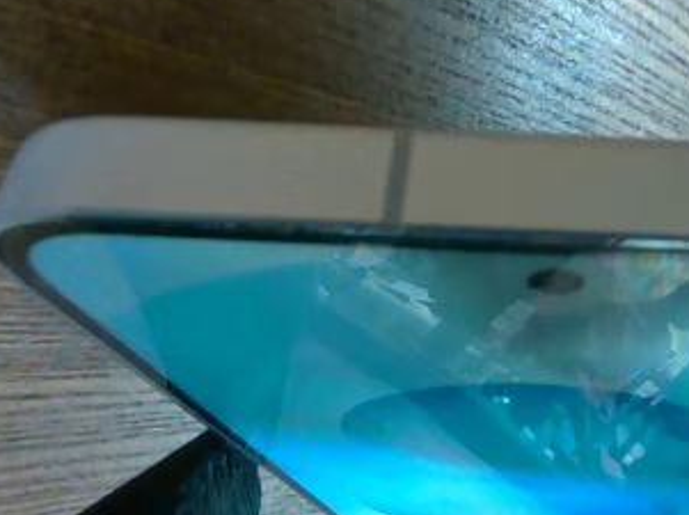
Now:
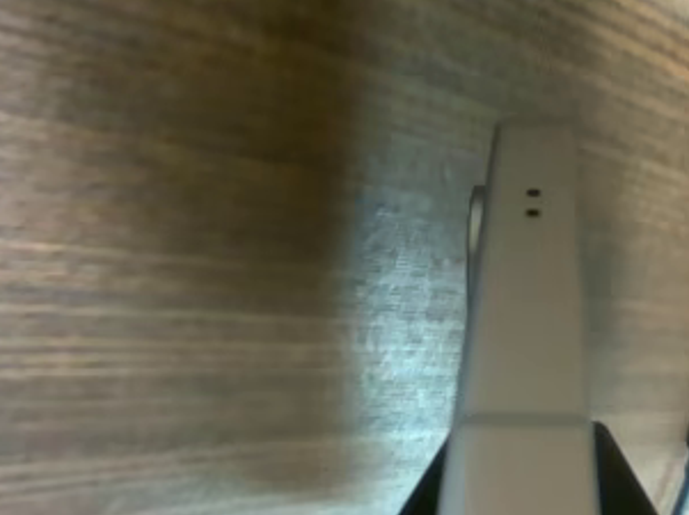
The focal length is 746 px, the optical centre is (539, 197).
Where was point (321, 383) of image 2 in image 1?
hidden
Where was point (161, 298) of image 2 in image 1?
hidden
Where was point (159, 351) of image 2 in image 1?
hidden
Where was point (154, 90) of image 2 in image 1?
[245, 16]
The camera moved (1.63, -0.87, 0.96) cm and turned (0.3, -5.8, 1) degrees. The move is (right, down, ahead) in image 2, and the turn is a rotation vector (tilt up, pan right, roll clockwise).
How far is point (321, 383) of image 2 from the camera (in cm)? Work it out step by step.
In image 1: hidden, so can't triangulate
Depth by eye ~ 12.1 cm
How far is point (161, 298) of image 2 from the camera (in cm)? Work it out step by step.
In image 1: hidden, so can't triangulate
Depth by eye ~ 9.7 cm
